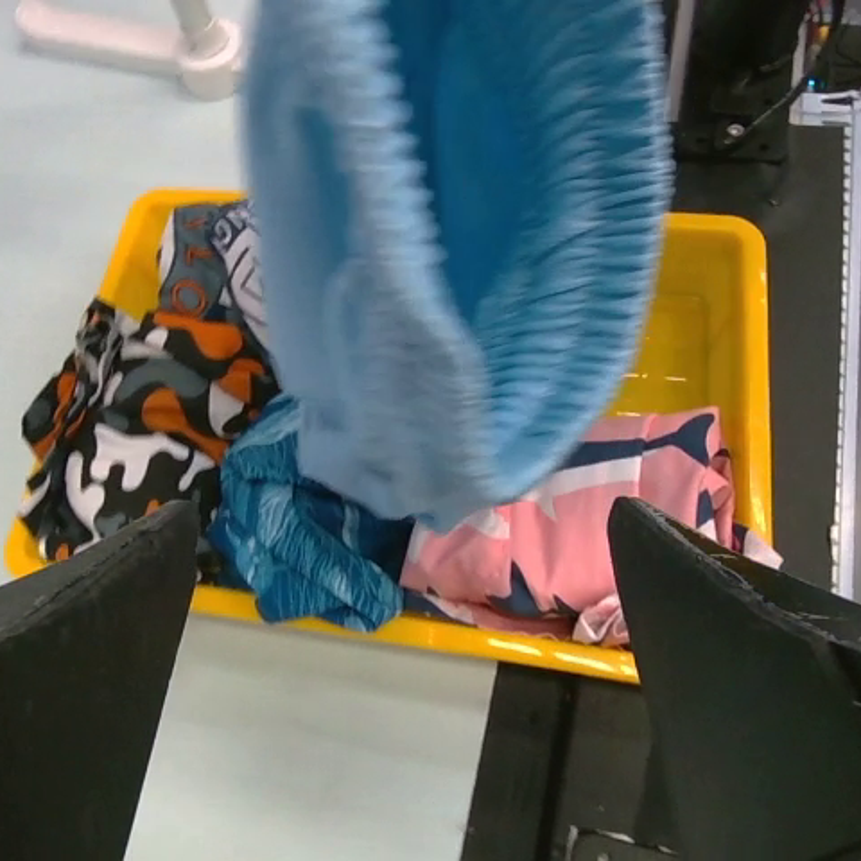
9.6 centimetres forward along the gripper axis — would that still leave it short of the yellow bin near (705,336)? yes
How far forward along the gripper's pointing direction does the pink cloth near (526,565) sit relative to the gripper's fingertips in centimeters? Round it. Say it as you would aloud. seven centimetres
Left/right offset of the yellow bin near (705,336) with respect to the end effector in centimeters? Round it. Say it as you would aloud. right: eighteen centimetres
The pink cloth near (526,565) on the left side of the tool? no
